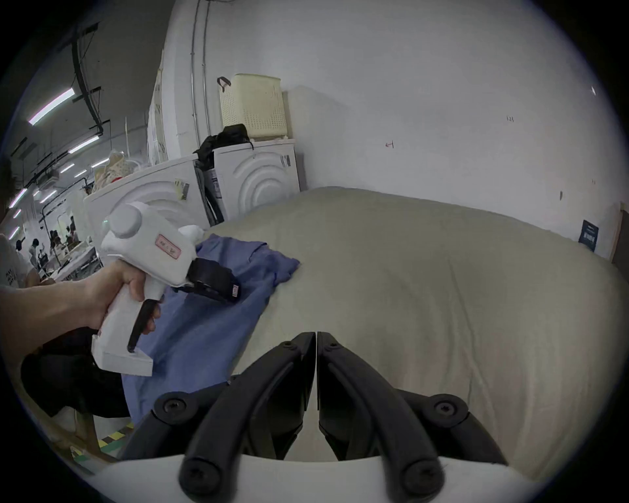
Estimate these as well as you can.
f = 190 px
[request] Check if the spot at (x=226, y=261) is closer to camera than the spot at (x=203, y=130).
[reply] yep
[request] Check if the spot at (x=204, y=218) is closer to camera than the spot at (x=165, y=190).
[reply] nope
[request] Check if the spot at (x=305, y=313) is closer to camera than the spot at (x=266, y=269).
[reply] yep
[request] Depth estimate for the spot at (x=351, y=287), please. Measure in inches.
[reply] approximately 11.6 inches
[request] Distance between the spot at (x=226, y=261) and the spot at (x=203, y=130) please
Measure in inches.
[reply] approximately 63.9 inches
